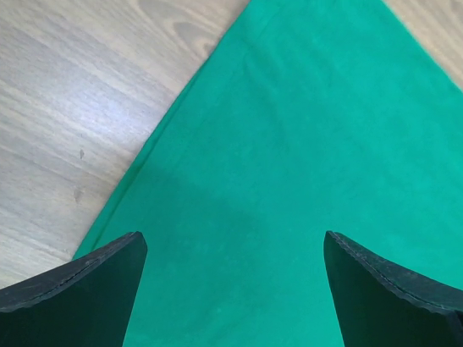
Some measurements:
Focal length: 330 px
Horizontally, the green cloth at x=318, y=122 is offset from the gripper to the right.
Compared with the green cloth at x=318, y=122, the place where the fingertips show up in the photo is lower.
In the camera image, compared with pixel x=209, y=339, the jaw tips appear higher.
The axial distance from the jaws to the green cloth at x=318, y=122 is 5 inches.
